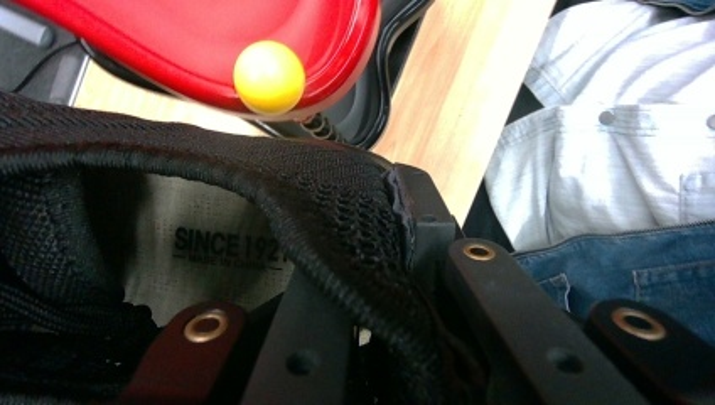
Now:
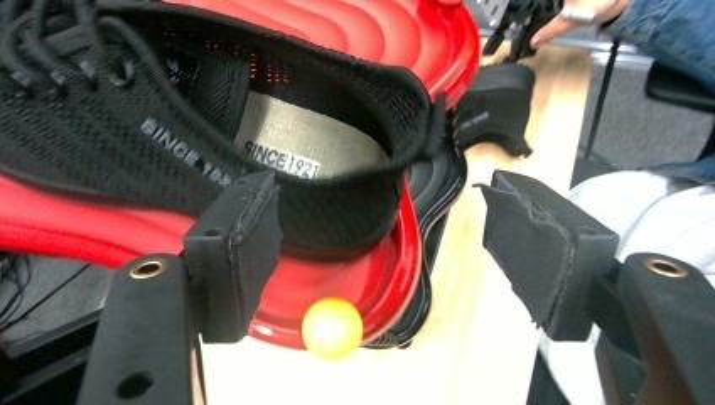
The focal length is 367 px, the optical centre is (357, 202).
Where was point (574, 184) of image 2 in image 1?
[555, 13]
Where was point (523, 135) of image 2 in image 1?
out of view
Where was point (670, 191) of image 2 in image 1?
[652, 22]
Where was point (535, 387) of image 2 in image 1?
[473, 210]
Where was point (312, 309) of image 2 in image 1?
[244, 49]
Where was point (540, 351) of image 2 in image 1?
[484, 179]
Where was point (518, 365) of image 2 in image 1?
[462, 187]
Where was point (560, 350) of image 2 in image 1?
[503, 178]
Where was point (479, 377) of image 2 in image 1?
hidden
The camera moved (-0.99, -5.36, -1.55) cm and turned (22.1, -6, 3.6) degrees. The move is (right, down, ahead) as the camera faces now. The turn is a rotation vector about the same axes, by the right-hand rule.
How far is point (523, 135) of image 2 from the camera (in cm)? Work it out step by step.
Same point in image 1: out of view, so can't triangulate
Depth by eye ≈ 52.9 cm
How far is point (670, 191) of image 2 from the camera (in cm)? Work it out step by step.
Same point in image 1: (652, 22)
Lens distortion: small
With the camera's turn undone = (652, 22) rotated by (-22.1, 6, -3.6) degrees = (673, 150)
Disparity in y = 150 − 191 = -41 px
Pixels from centre = 150 − 202 = -52 px
Depth = (focal length × move down − pixels from centre × move ahead) / disparity = (367 × (-5.36) − (-52) × (-1.55)) / (-41) = (-1967.12 − 80.6) / (-41) = -2047.72 / (-41) = 49.9 cm
